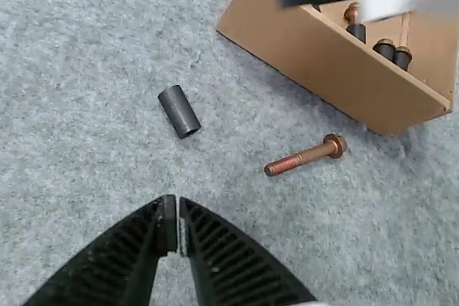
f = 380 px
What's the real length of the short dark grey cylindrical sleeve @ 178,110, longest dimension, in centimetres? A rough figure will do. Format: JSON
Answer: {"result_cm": 4}
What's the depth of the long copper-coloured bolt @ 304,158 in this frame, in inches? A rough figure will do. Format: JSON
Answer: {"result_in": 11}
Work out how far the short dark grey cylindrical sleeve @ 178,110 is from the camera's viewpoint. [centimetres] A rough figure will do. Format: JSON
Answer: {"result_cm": 25}
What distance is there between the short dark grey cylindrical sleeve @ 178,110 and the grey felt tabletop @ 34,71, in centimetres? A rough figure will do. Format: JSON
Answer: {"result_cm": 10}
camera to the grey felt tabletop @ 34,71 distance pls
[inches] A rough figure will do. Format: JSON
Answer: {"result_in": 10}
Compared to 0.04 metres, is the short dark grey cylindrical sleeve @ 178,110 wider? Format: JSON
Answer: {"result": false}
